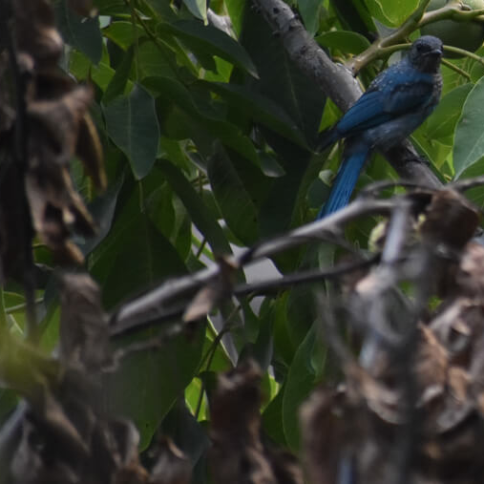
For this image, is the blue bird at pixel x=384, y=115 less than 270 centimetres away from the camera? Yes
